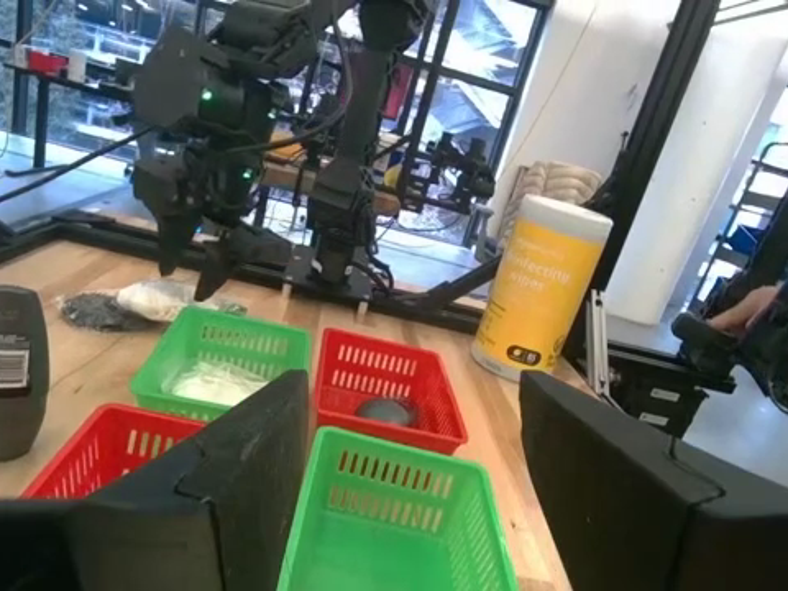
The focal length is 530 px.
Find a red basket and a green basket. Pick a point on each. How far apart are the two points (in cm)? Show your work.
Red basket: at (125, 435), depth ≈ 30.9 cm
Green basket: at (394, 531), depth ≈ 35.2 cm
Offset across the image ≈ 17.5 cm
Depth offset = 35.2 − 30.9 = 4.3 cm
Total distance = √(offset across the image² + depth offset²) = √(17.5² + 4.3²) = 18.0 cm
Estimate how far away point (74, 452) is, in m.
0.273
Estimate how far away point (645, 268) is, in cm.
423.0
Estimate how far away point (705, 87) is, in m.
3.893
